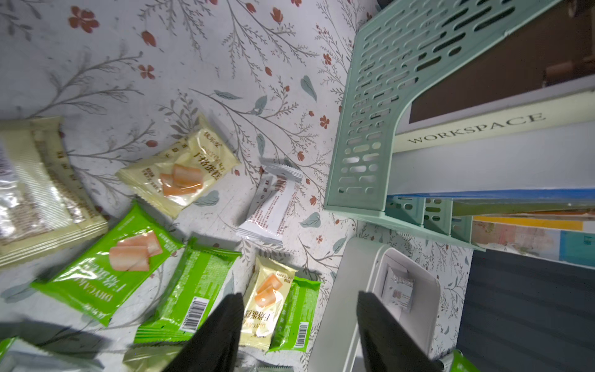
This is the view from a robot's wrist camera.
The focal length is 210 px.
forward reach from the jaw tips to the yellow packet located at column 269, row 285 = 8.8cm
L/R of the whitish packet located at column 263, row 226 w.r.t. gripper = left
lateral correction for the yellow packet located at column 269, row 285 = left
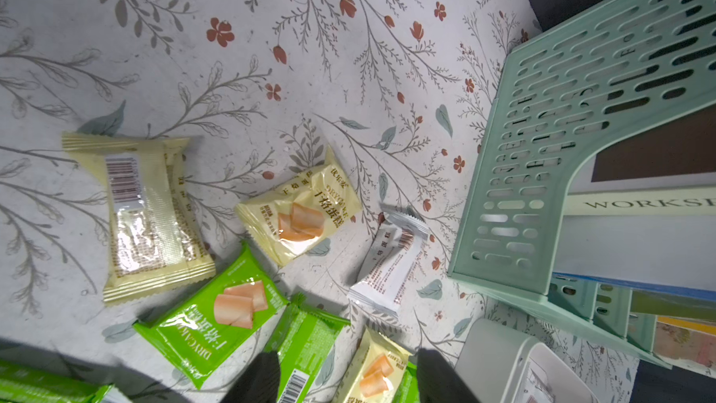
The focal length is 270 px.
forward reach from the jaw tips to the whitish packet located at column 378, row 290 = 10.3cm
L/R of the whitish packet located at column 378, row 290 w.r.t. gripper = right
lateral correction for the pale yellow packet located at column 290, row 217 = left
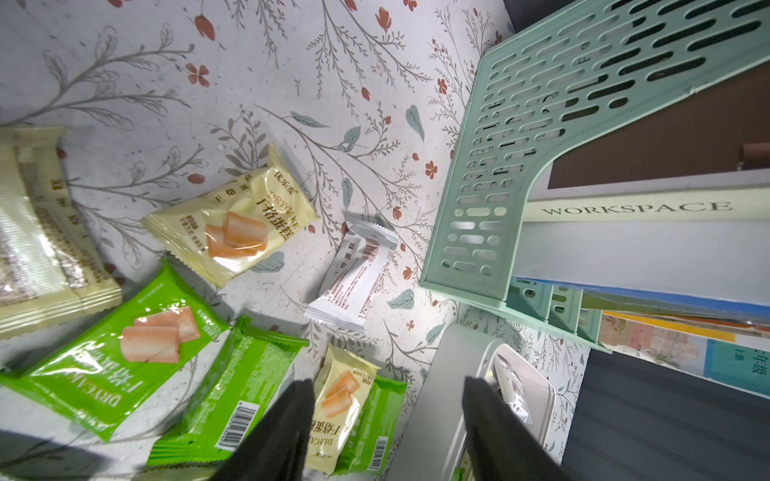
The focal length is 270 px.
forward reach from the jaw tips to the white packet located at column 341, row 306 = 9.7cm
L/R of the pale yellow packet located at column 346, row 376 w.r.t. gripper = left
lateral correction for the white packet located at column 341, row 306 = left
